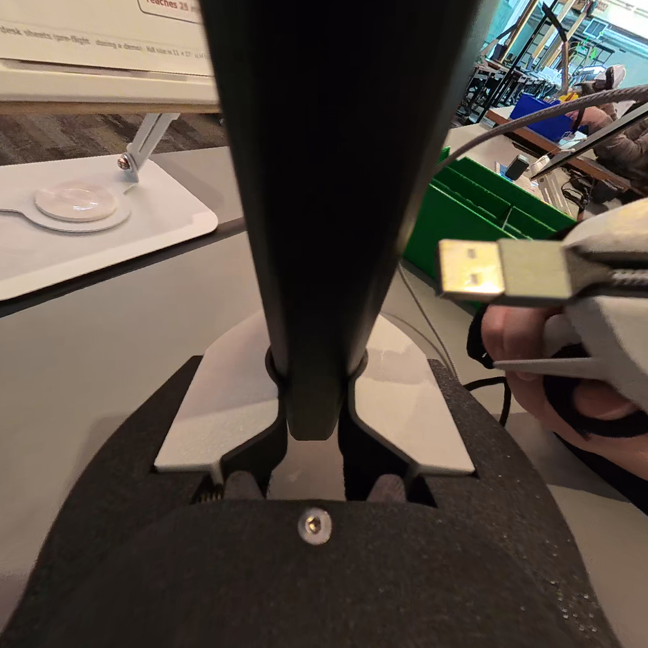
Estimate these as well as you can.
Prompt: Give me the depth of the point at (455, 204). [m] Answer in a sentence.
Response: Looking through the camera, the point at (455, 204) is about 0.334 meters away.

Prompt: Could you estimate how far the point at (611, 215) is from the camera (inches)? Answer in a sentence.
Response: Looking through the camera, the point at (611, 215) is about 2.7 inches away.

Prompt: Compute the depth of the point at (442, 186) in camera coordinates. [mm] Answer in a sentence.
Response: The estimated depth of the point at (442, 186) from the camera is 512 millimeters.

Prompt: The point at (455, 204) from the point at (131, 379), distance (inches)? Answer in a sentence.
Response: distance from the point at (455, 204) to the point at (131, 379) is roughly 14.3 inches

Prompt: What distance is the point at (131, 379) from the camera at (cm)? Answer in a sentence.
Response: Looking through the camera, the point at (131, 379) is about 20.2 centimeters away.

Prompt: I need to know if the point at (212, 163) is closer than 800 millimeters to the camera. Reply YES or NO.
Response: YES

